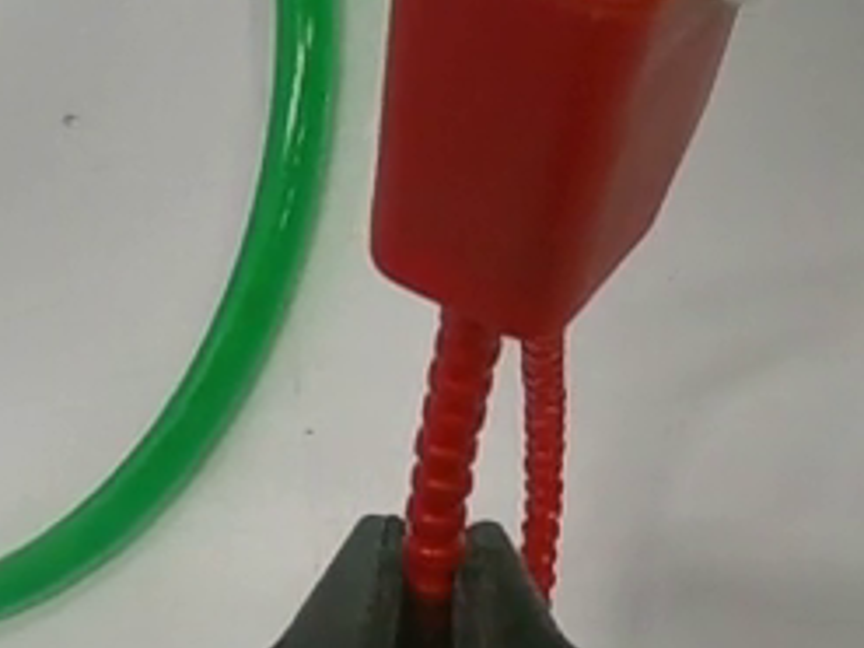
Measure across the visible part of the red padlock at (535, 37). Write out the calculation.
Actual size ≈ 2.3 cm
Edge pixels: (390, 24), (721, 54)
Size in pixels = √((721 − 390)² + (54 − 24)²) = 332 px
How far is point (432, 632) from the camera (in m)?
0.12
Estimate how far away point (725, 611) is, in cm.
22.6
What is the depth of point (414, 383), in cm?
25.7
